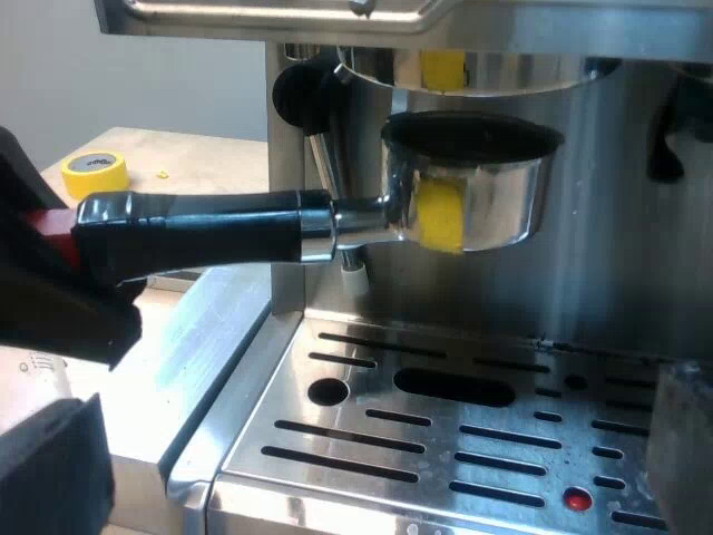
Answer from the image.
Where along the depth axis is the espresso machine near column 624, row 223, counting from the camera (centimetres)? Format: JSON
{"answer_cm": 30.5}

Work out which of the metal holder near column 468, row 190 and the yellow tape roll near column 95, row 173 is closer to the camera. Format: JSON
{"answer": "metal holder"}

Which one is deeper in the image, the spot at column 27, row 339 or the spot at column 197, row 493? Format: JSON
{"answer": "spot at column 197, row 493"}

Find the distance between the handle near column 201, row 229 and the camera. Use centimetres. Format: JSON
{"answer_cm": 23.3}

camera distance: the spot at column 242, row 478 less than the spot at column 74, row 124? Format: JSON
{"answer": true}

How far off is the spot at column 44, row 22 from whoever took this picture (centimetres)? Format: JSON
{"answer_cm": 73.1}

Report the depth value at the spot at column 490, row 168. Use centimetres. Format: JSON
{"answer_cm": 21.9}

